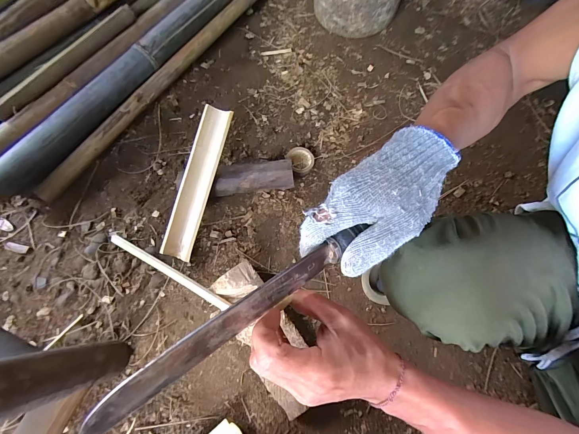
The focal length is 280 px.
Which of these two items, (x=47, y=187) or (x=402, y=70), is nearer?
(x=47, y=187)

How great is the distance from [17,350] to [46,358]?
52mm

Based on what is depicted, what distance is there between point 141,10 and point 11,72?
1.090 feet

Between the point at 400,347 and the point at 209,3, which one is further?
the point at 209,3

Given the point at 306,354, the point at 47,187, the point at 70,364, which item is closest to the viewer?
the point at 306,354

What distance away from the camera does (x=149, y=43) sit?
69.3cm

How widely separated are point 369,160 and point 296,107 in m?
0.602

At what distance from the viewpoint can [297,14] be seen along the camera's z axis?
2.968 ft

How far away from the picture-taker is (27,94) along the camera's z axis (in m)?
0.624

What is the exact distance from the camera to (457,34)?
33.57 inches

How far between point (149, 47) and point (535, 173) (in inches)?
39.65

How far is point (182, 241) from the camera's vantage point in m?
0.631

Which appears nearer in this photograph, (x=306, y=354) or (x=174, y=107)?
(x=306, y=354)

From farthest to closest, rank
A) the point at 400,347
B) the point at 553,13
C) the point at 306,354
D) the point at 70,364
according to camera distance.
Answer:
1. the point at 400,347
2. the point at 70,364
3. the point at 553,13
4. the point at 306,354

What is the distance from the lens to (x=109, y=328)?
1.921 feet

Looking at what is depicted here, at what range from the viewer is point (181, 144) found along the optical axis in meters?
0.754

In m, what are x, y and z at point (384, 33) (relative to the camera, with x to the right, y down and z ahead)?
(0.296, -0.571, 0.875)

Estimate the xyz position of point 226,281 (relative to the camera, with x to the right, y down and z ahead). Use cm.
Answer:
(-12.7, 13.2, 57.1)

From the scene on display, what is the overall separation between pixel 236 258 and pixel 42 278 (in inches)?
16.94

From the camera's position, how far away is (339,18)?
2.713 ft

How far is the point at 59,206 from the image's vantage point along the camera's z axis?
0.682m

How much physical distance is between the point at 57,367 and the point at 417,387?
18.40 inches

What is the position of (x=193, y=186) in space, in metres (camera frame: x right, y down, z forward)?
(-0.217, -0.069, 0.637)
